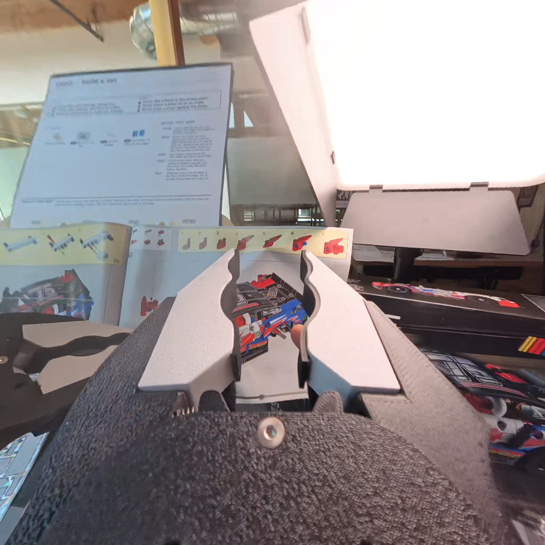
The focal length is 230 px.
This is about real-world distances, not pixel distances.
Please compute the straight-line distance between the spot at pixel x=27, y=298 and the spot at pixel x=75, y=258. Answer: roughly 0.084 m
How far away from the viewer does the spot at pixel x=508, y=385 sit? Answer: roughly 0.229 m
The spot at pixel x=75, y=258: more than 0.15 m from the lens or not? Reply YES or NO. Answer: YES
